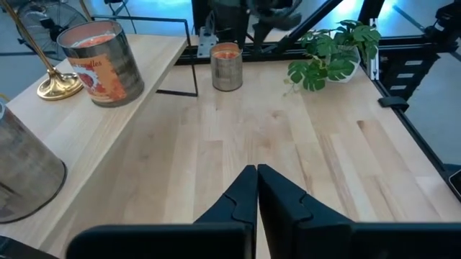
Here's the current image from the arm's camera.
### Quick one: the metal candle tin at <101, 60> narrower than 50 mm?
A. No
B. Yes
A.

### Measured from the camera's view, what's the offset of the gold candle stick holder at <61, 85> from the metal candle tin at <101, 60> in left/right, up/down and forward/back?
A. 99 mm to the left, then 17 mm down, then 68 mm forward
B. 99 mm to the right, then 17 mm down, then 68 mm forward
A.

